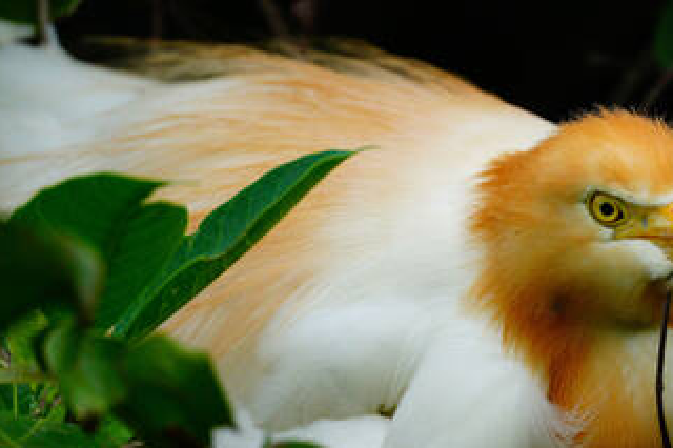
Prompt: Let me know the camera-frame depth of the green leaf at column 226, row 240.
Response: Its depth is about 52.2 centimetres.

